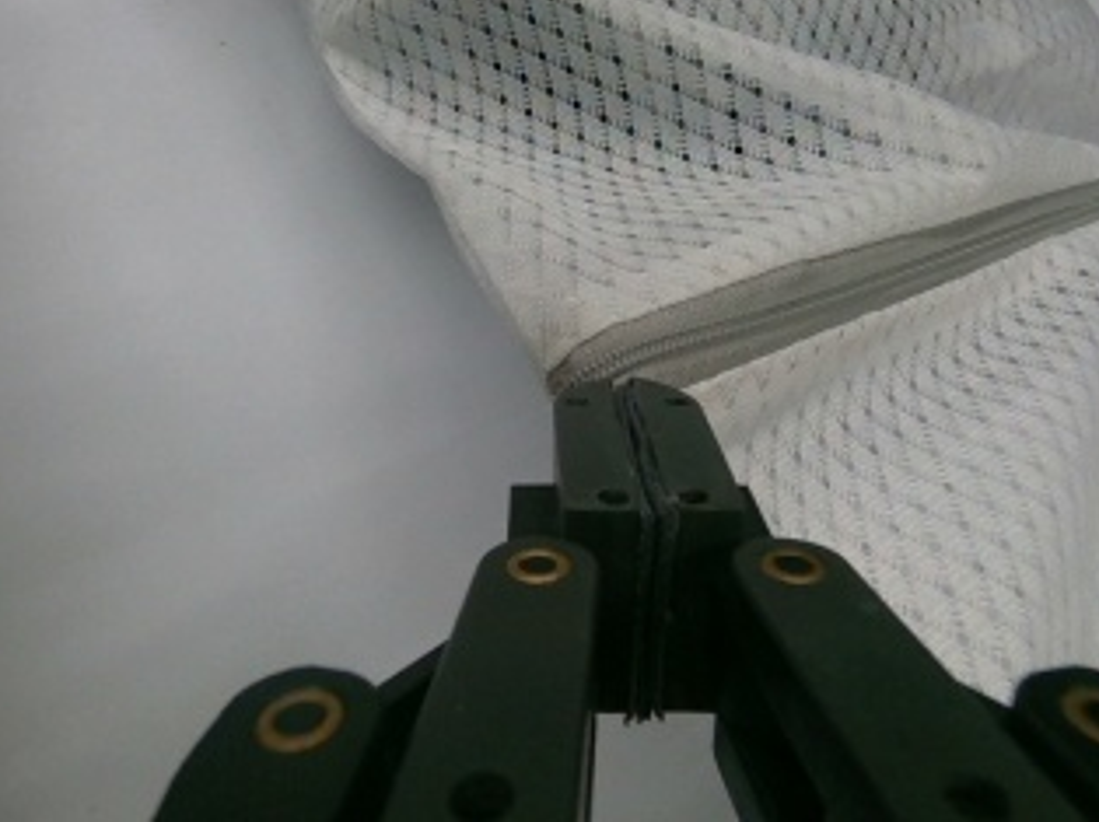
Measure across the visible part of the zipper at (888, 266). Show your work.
Physical size ≈ 1.5 cm
Edges: (878, 237), (900, 300)
Size in the image = √((900 − 878)² + (300 − 237)²) = 67 px
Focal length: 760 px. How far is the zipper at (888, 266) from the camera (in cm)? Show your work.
Depth = focal length × physical size / size in the image = 760 × 1.5 / 67 = 17.0 cm
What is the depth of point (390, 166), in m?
0.230
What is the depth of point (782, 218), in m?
0.165
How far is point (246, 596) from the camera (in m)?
0.142
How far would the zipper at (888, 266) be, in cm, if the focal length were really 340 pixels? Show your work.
Depth = focal length × physical size / size in the image = 340 × 1.5 / 67 = 7.6 cm
